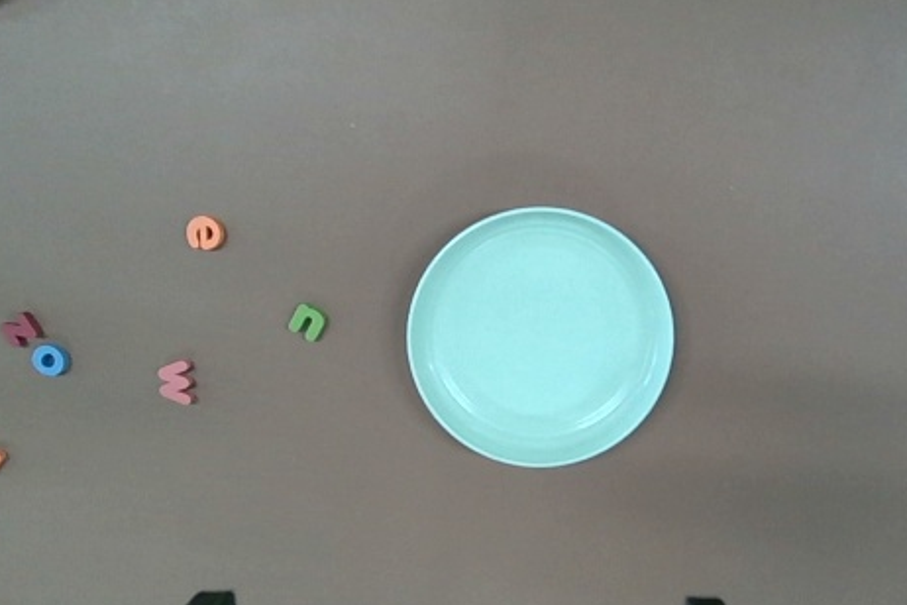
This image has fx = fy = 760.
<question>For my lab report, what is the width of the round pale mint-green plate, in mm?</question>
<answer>197 mm.</answer>
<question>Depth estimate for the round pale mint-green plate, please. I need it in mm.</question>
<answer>580 mm.</answer>
